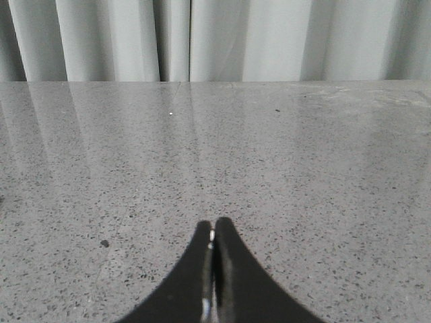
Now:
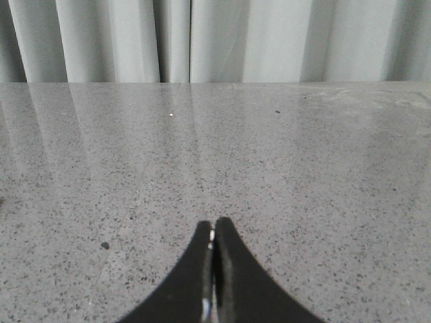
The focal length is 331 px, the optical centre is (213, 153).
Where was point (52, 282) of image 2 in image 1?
[51, 280]
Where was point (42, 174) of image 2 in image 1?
[41, 173]
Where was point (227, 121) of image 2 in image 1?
[227, 120]
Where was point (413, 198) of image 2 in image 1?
[412, 196]
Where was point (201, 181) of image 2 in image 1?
[201, 179]
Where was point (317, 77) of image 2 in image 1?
[317, 75]
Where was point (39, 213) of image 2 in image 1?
[38, 211]
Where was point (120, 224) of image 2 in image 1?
[119, 222]
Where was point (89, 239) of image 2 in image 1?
[89, 237]
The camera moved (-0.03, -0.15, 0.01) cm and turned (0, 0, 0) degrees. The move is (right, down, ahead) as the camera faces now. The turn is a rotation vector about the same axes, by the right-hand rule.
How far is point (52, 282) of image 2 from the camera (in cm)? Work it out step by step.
In image 1: (51, 280)
Lens distortion: small
Without the rotation = (51, 280) rotated by (0, 0, 0) degrees = (51, 280)
Shift in y = 280 - 282 = -2 px, too small to triangulate
Estimated depth: about 20.7 cm
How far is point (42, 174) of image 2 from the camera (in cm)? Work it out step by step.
In image 1: (41, 173)
Lens distortion: small
Without the rotation = (41, 173) rotated by (0, 0, 0) degrees = (41, 173)
Shift in x = 41 - 42 = -1 px, too small to triangulate
Estimated depth: about 33.0 cm
